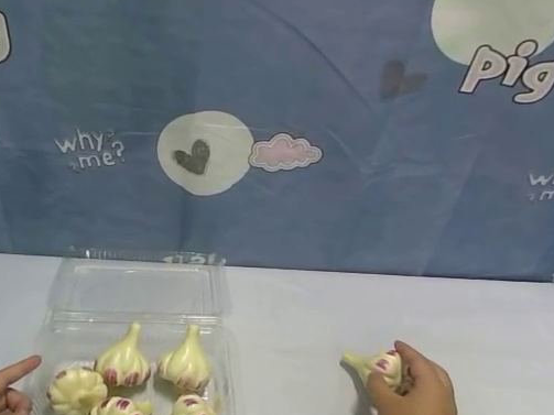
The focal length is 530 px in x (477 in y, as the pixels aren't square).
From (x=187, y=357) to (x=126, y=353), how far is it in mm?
67

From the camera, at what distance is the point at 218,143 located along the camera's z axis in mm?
667

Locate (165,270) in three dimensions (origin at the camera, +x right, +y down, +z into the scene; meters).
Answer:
(-0.160, 0.101, 0.750)

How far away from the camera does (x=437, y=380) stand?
577 mm

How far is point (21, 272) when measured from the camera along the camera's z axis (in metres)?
0.694

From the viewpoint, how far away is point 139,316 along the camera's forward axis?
676 millimetres

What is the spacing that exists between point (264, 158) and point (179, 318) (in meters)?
0.255

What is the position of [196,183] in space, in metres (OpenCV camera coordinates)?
(-0.106, -0.036, 0.696)

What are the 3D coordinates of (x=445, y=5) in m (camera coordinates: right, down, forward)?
(0.174, -0.237, 0.615)

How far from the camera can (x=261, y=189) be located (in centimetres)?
72.8

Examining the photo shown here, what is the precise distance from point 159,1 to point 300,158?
277mm

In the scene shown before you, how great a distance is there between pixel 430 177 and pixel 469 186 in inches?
2.02

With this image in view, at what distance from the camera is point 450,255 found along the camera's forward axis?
0.823 meters

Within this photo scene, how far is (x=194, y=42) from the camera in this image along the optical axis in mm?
591

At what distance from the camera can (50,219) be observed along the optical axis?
69.9cm

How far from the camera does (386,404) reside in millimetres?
565

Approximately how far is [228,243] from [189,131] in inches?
8.29
